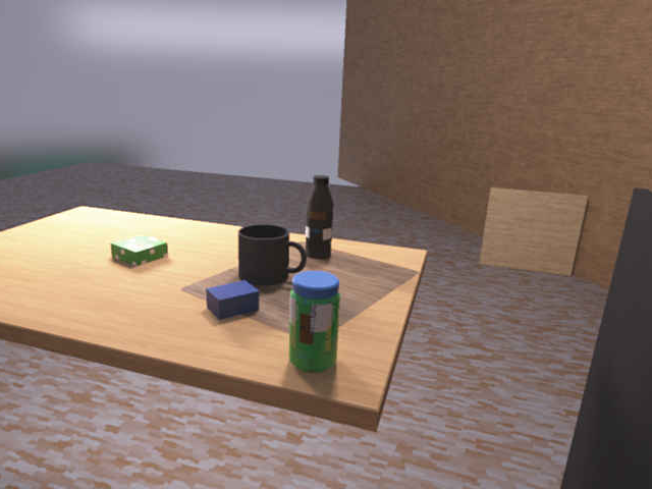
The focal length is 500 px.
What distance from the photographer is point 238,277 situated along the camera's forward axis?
34.01 inches

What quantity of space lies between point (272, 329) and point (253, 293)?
6.9cm

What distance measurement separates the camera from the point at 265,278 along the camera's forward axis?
32.83 inches

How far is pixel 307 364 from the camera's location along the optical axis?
1.934ft

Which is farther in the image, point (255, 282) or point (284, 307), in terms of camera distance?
point (255, 282)

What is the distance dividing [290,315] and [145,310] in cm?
27.0

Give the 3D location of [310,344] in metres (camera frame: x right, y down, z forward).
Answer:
(-0.019, 0.118, 0.581)

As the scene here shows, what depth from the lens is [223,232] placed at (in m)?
1.111

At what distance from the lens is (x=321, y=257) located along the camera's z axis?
97.2 centimetres

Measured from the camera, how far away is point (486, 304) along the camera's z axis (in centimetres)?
270.4

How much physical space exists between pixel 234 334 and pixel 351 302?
207mm

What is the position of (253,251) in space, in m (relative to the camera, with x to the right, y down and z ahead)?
(-0.122, 0.011, 0.819)

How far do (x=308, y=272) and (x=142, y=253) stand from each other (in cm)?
43.3

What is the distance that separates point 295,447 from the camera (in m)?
1.582

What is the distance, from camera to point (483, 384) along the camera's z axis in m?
1.985

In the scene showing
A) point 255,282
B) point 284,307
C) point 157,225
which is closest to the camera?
point 284,307

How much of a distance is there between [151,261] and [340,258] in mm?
365

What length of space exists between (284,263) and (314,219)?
0.451 feet

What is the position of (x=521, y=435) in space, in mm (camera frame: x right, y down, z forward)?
(650, 640, 1713)

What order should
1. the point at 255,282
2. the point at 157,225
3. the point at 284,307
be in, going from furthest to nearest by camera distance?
the point at 157,225, the point at 255,282, the point at 284,307

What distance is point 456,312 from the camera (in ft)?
8.500

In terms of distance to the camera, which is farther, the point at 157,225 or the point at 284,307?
the point at 157,225
